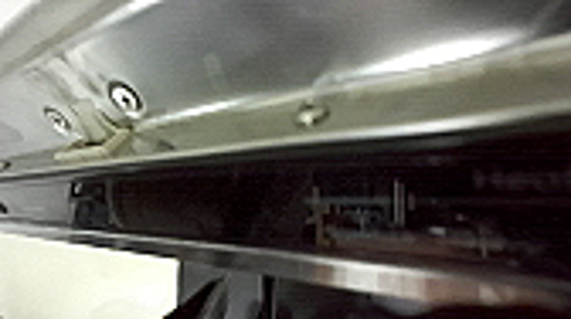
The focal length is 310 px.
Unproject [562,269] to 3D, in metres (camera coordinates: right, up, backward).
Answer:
(0.061, -0.024, -0.067)

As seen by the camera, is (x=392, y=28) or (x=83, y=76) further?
(x=83, y=76)

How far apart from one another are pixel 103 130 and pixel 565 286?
18.2 cm

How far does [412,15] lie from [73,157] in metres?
0.162

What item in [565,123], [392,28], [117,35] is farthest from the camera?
[117,35]

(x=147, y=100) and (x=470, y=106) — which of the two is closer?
(x=470, y=106)

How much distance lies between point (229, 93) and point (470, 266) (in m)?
0.102

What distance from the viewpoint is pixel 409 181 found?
0.272 ft

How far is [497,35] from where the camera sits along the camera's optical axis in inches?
3.20

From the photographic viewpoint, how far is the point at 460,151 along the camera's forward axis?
7.6 cm

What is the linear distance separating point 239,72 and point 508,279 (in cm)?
10.5

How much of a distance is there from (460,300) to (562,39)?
0.070m

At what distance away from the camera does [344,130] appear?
0.090 m

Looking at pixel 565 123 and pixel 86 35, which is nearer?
pixel 565 123

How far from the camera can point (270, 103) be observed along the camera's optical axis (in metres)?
0.120

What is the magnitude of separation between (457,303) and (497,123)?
4.5cm

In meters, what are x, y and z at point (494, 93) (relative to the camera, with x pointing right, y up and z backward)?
(0.053, 0.017, -0.077)

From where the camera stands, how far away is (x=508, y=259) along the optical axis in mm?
72

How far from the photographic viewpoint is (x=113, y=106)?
151 millimetres

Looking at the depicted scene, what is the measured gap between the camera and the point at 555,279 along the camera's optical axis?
0.066 m

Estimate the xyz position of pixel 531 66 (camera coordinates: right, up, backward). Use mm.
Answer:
(63, 24, -78)

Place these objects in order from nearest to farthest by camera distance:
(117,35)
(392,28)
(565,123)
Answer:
(565,123)
(392,28)
(117,35)

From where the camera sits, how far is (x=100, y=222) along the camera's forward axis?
15.4 cm
